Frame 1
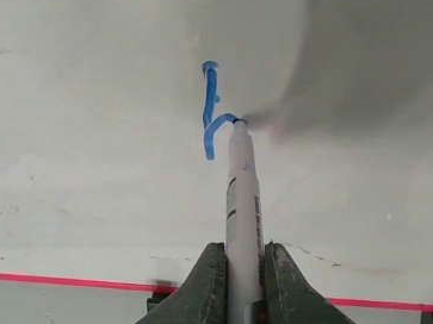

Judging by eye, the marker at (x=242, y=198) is 143 millimeters from the camera.
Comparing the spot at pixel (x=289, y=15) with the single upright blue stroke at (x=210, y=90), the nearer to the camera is the spot at pixel (x=289, y=15).
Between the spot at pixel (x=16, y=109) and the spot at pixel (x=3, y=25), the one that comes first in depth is the spot at pixel (x=3, y=25).
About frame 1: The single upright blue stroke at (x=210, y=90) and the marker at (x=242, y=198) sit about 46 millimeters from each other.
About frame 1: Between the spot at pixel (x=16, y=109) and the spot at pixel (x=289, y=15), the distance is 104 millimeters.
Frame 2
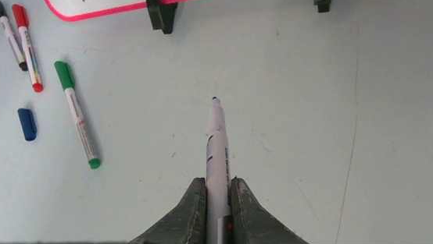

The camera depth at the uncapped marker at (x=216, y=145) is 147 millimeters.
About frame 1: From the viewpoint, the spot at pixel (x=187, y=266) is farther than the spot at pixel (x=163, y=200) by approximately 39 millimeters.
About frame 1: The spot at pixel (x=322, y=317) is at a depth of 88 millimeters.
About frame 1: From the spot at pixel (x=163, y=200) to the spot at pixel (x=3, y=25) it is 92 millimeters.
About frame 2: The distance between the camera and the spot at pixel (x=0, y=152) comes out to 406 millimeters.
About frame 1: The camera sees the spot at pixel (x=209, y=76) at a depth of 169 millimeters.
